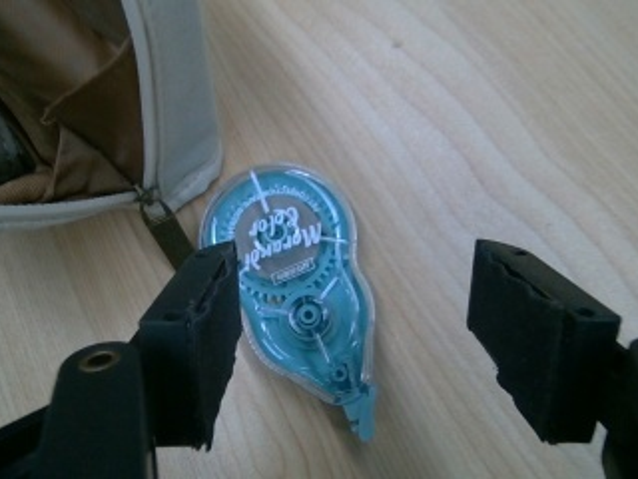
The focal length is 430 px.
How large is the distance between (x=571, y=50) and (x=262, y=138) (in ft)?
0.42

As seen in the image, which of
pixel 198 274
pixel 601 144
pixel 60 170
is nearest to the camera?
pixel 198 274

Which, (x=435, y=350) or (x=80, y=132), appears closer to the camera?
(x=80, y=132)

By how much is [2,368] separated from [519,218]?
7.31 inches

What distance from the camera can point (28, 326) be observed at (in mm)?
148

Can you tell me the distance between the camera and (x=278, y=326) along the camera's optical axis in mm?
138

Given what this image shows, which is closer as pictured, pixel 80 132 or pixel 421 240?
pixel 80 132

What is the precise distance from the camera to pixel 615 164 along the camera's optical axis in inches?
6.26

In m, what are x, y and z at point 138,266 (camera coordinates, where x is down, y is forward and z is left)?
(0.010, 0.153, 0.064)

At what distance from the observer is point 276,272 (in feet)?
0.45

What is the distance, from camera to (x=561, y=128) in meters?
0.16

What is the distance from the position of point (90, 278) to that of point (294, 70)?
109 mm

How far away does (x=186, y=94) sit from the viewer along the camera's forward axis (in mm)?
116

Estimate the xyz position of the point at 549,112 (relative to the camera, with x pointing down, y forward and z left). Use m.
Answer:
(-0.048, 0.165, -0.088)

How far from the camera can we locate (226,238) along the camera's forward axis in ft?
0.47

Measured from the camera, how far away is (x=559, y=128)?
6.42 inches

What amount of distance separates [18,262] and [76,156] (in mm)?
65

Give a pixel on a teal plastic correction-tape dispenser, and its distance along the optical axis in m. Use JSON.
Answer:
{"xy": [296, 290], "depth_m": 0.138}
